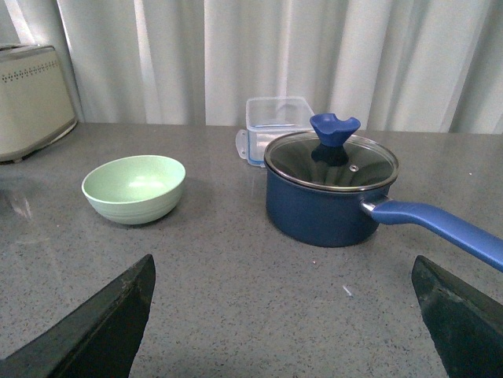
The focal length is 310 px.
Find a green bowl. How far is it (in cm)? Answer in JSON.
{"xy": [134, 188], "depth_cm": 48.4}
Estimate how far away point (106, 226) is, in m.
0.426
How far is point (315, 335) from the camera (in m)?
0.287
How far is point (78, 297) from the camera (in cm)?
32.3
